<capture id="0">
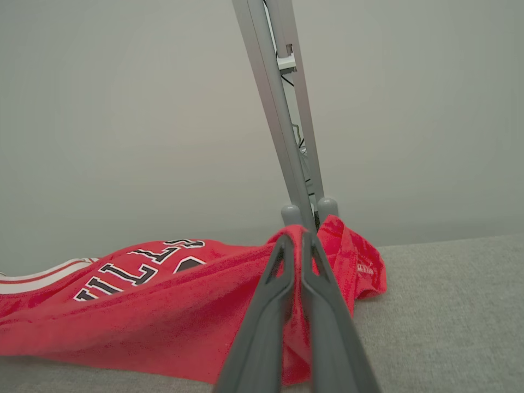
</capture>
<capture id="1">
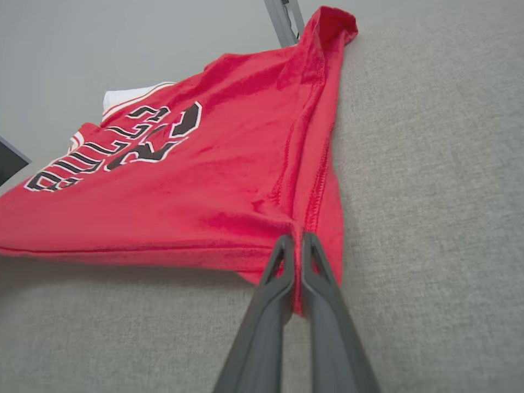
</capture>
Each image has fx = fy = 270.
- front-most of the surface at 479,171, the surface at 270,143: the surface at 479,171
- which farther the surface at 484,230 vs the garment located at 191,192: the garment located at 191,192
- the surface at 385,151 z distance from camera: 16 cm
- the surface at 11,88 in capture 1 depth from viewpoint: 85 cm
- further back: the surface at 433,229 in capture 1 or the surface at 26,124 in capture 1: the surface at 26,124 in capture 1
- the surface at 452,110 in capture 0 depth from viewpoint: 37 cm
